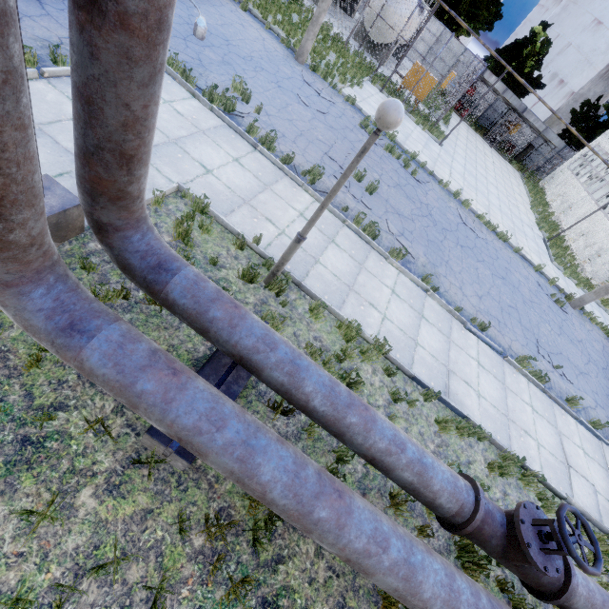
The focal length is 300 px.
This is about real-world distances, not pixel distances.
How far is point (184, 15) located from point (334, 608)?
49.9 ft

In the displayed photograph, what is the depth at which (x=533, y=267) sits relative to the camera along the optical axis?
49.5ft

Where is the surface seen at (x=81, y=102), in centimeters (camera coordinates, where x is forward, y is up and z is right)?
(222, 147, -163)

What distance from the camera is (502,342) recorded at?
9344 mm

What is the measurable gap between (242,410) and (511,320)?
35.5 feet

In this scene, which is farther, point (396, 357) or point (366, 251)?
point (366, 251)

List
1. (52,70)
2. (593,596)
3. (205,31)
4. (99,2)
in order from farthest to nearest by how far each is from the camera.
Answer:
1. (205,31)
2. (52,70)
3. (593,596)
4. (99,2)

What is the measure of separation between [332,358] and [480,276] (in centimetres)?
839

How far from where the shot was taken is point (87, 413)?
337 centimetres

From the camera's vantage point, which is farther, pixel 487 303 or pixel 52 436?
pixel 487 303

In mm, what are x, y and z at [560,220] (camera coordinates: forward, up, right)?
(24516, 6780, 20647)

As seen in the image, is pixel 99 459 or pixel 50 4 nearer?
pixel 99 459

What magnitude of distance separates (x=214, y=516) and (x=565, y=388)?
11456mm

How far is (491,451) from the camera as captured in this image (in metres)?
6.44

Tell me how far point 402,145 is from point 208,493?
51.5ft

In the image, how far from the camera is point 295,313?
568 centimetres

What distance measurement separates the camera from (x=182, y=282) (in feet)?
11.0

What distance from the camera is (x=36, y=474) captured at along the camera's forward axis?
9.64ft

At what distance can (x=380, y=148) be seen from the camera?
42.5 ft

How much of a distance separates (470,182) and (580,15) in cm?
11015

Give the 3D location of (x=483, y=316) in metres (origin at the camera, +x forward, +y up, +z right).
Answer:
(9.61, -0.38, 5.66)

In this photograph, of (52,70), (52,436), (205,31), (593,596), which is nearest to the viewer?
(52,436)

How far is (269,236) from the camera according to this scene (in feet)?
21.2
